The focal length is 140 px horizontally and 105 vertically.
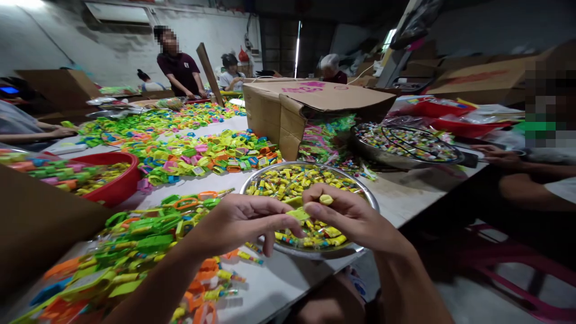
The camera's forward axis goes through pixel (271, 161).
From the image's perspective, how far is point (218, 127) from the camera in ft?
3.566

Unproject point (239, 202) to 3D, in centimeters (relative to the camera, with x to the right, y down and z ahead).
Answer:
(-3.7, 6.2, 16.1)

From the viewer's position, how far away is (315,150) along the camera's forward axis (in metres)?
0.581

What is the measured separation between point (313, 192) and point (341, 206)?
41 millimetres

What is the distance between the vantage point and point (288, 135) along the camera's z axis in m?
0.538

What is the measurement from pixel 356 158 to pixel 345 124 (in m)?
0.248

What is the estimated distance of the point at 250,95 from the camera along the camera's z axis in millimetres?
663

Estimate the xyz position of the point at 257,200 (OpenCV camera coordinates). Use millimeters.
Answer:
(-18, 61, 166)

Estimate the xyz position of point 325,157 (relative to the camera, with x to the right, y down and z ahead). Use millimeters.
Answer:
(228, -22, 603)

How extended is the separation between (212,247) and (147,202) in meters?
0.491

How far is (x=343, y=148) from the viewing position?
612mm

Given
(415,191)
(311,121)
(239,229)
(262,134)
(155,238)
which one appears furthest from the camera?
(262,134)

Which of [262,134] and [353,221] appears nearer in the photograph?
[353,221]

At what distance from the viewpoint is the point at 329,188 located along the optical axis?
0.577 ft

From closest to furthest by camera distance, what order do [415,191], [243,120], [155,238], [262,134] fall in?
[155,238] < [415,191] < [262,134] < [243,120]

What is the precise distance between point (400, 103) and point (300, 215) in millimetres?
1249

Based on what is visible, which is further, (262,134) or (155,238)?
(262,134)

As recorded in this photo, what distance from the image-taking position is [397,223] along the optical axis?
1.264 ft

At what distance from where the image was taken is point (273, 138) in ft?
2.248

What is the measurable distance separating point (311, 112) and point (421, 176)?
56.1 cm

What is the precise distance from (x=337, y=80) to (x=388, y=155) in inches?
69.16

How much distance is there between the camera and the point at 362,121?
827 mm
